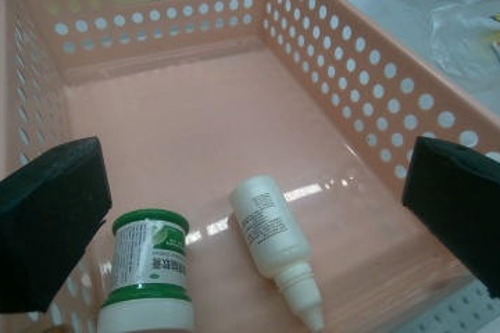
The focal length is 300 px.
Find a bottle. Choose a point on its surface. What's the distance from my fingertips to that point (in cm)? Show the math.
Where the fingertips would meet: pixel (255, 153), depth ≈ 10.8 cm
Bottle: pixel (277, 243), depth ≈ 15.4 cm
Forward = object depth − fingertip depth = 15.4 − 10.8 = 4.6 cm
Right of the fingertips ≈ 1.3 cm
Down from the fingertips ≈ 4.4 cm
Straight-line distance = √(forward² + right² + down²) = √(4.6² + 1.3² + 4.4²) = 6.5 cm
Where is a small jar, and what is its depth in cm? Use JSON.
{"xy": [149, 305], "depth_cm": 12.3}
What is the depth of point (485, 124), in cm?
14.4
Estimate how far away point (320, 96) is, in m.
0.251
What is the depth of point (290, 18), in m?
0.258
